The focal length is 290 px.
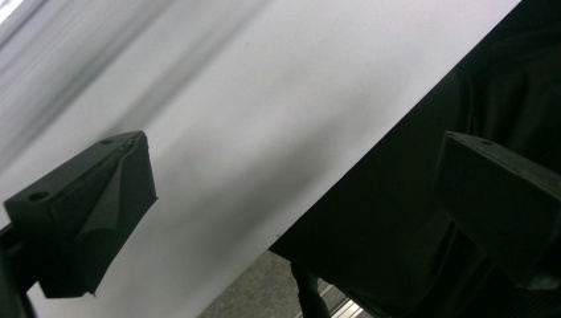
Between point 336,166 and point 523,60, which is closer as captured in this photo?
point 336,166

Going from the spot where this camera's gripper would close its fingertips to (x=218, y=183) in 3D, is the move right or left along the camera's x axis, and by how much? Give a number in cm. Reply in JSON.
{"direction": "left", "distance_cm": 3.0}

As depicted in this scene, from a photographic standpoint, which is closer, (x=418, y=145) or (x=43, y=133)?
(x=43, y=133)

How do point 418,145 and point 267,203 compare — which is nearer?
point 267,203

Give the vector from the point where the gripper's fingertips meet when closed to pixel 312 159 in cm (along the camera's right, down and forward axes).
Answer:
(0.9, 0.5, 1.7)

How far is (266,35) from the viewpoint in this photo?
105 mm

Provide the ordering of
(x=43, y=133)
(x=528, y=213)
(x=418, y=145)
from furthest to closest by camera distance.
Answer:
(x=418, y=145) > (x=43, y=133) > (x=528, y=213)

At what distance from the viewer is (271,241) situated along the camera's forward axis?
0.431ft

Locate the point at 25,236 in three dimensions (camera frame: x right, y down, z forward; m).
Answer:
(-0.047, 0.014, 0.053)

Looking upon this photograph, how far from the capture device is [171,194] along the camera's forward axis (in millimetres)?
114

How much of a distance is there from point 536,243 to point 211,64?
105 mm

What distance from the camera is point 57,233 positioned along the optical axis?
0.053 meters

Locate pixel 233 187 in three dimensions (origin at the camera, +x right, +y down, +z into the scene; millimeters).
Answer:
(-20, 12, 119)

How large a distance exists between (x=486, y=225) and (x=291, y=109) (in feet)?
0.244

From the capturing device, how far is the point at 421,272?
24.0 centimetres

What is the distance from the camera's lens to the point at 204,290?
5.12 inches

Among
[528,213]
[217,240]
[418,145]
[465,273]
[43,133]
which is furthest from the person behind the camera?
[465,273]

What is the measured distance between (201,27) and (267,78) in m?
0.029

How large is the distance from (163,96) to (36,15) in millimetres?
42

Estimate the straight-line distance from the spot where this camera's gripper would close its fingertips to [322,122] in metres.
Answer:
0.021

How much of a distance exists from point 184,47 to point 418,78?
0.098 meters

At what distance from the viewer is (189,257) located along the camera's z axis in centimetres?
12.4

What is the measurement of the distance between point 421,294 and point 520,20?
0.788 ft

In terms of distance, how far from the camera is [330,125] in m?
0.122

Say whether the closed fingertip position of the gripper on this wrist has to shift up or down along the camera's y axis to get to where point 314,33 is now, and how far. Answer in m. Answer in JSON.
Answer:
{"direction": "up", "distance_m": 0.043}

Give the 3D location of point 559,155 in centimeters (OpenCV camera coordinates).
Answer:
(20.9, -0.3, 21.4)

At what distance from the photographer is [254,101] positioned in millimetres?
111
